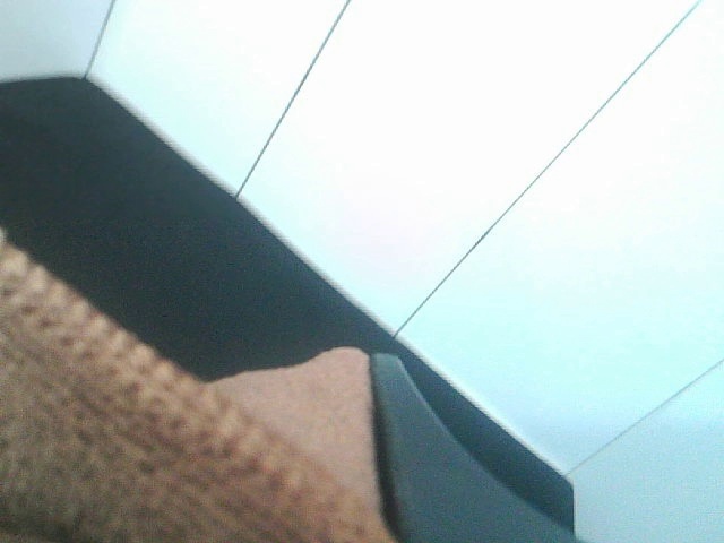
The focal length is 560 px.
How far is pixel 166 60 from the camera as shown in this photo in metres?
1.00

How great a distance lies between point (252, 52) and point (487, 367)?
2.209 ft

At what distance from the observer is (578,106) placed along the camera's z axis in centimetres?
79.9

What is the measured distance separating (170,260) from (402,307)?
415 millimetres

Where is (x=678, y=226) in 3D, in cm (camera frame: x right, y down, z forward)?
(45.0, -3.6, 81.4)

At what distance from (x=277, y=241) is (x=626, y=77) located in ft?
1.94

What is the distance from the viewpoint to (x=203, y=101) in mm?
1011

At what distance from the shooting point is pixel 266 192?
103.1 cm

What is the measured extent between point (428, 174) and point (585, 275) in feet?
0.95

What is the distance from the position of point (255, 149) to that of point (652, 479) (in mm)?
899

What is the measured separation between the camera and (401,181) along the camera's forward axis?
36.74 inches

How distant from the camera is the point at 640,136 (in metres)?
0.79

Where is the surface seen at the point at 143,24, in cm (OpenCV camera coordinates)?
(-38.1, -39.7, 99.5)

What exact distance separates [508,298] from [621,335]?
18.1 cm

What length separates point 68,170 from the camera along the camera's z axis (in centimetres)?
82.2

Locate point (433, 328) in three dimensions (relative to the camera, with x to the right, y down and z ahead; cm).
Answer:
(12.8, 13.7, 101.4)

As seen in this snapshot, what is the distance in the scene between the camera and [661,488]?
98.6cm

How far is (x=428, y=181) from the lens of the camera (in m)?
0.92
